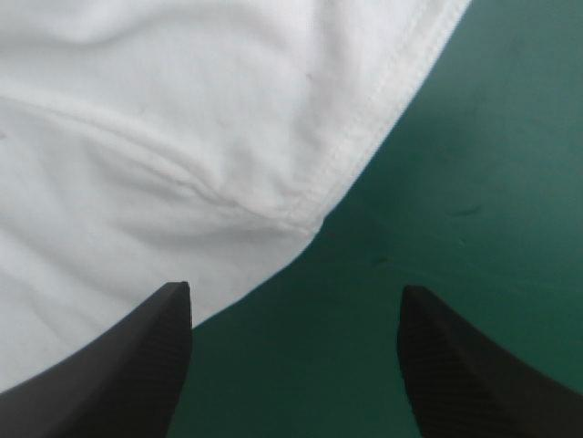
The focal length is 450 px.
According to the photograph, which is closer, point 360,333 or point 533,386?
point 533,386

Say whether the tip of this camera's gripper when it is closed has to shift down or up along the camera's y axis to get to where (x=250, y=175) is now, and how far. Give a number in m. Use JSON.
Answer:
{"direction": "up", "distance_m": 0.039}

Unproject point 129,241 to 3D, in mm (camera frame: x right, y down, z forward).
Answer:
(-55, 15, 156)

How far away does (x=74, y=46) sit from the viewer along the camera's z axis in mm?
128

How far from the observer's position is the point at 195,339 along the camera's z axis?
6.83 inches

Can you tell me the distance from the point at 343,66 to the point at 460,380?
0.08 meters

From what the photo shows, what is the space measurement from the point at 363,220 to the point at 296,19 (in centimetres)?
6.5

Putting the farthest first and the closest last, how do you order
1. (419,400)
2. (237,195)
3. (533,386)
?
(237,195)
(419,400)
(533,386)

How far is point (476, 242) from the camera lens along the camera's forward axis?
0.15 meters

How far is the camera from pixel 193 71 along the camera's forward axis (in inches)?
5.11

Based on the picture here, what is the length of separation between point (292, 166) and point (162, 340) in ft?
0.21

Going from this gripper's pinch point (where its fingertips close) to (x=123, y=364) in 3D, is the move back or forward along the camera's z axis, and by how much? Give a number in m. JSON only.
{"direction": "back", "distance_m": 0.043}

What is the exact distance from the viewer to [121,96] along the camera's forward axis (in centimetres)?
13.4

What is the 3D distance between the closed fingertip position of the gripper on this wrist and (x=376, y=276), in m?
0.04

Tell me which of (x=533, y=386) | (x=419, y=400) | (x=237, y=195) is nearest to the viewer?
(x=533, y=386)

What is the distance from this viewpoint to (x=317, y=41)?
0.408ft

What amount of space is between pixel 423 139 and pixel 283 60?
47 millimetres

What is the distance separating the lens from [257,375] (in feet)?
0.59

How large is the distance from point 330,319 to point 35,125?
11.7 centimetres

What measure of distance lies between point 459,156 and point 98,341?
4.28 inches

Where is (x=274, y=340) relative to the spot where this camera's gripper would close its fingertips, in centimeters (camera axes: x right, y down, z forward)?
(-0.7, 2.2, 4.9)

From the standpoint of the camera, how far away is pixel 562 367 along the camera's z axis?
16.8cm

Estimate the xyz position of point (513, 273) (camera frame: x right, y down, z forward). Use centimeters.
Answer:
(7.5, 2.5, 15.3)

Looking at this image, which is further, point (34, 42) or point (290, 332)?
point (290, 332)

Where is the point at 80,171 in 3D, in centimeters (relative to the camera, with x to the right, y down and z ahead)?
(-6.7, -0.9, 14.5)

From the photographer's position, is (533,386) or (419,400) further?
(419,400)

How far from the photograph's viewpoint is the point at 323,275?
15.7 cm
